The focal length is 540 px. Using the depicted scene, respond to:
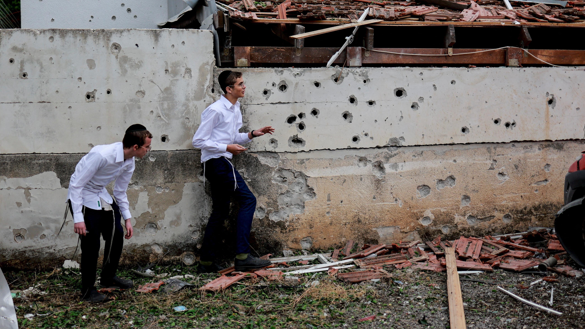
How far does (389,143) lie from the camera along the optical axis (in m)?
6.26

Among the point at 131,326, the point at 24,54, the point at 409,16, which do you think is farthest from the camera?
the point at 409,16

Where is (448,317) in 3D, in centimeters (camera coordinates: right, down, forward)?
(127, 123, 442)

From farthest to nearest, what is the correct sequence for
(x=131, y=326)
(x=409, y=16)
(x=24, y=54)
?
(x=409, y=16) → (x=24, y=54) → (x=131, y=326)

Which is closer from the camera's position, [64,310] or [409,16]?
[64,310]

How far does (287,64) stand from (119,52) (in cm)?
183

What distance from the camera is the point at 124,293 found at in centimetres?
498

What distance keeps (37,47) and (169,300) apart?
9.43ft

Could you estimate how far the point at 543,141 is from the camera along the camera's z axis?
264 inches

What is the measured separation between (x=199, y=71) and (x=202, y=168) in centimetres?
103

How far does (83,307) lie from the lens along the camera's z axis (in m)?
4.70

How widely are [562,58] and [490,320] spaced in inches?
155

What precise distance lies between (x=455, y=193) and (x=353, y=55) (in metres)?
2.06

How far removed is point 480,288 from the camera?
16.7ft

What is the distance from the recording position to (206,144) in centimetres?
532

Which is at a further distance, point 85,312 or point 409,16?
point 409,16

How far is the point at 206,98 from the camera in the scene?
5.74 m

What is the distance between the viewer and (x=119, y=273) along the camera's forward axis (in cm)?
559

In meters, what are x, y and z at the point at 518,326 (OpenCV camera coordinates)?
(1.74, 1.24, 4.21)

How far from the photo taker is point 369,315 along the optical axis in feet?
14.7

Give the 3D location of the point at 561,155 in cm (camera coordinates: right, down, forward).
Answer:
(337, -11, 679)

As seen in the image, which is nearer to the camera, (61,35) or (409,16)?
(61,35)

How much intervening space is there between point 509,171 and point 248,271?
11.3 ft
